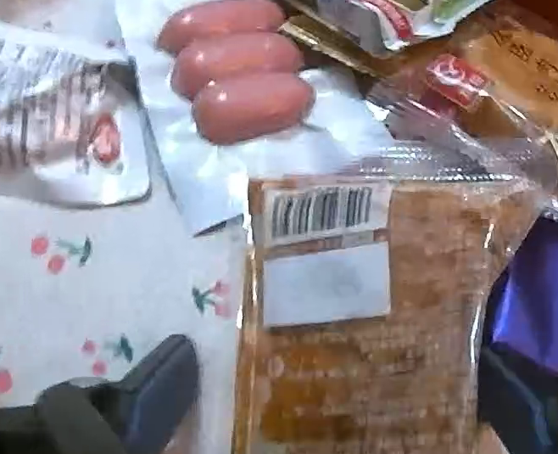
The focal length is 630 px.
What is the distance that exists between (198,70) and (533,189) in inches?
4.08

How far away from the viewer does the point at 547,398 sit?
0.09 meters

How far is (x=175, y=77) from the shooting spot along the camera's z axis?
0.627ft

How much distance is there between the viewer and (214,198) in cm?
18.4

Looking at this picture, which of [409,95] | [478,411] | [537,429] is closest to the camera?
[537,429]

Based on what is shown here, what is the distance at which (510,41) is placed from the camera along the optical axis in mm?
186

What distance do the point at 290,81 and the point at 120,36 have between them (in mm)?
64

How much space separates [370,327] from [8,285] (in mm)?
102

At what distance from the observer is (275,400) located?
146 mm

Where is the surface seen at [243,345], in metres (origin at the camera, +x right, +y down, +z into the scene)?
(-0.009, 0.030, 0.157)

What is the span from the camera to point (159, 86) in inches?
7.57

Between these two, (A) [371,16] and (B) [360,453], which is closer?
(B) [360,453]

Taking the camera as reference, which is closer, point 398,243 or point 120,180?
point 398,243

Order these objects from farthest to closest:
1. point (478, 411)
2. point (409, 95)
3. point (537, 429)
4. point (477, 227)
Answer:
1. point (409, 95)
2. point (477, 227)
3. point (478, 411)
4. point (537, 429)

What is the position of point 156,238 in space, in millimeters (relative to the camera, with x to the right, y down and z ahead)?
(-35, 3, 178)

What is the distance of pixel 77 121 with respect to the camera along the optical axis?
18.2 centimetres

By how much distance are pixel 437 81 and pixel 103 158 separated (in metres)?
0.10

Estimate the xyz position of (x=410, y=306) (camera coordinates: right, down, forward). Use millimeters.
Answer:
(30, 19, 145)

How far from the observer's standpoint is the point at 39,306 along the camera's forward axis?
16.7 cm

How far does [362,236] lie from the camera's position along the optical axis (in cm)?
15.3

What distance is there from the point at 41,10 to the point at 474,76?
0.15 metres

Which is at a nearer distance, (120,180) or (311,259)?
(311,259)

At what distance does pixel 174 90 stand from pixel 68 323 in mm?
78
